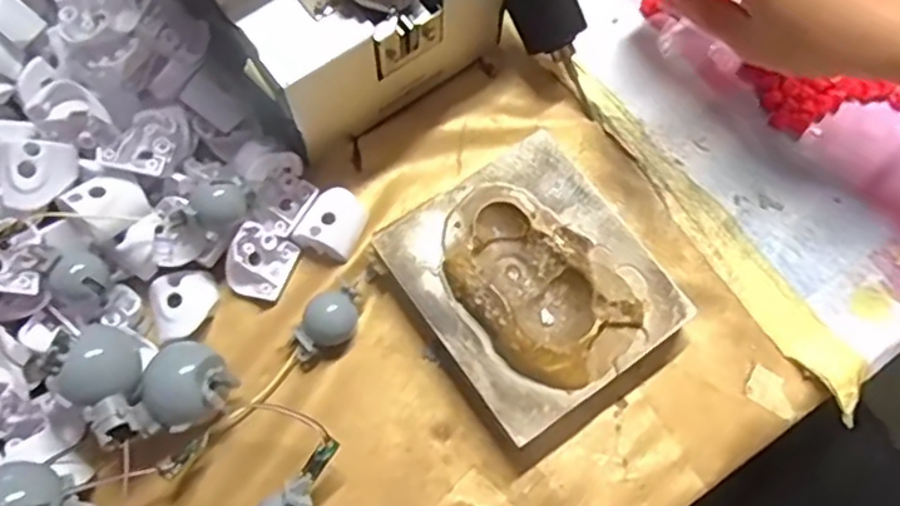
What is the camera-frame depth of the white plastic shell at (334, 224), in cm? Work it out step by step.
Edges: (350, 191), (317, 253)
Actual span parallel to the image plane ≈ 3.4 cm
Span in the image = √((350 - 317)² + (253 - 191)²) = 70 px
Focal length ≈ 730 px
Depth = focal length · actual span / span in the image = 730 · 3.4 / 70 = 35.5 cm
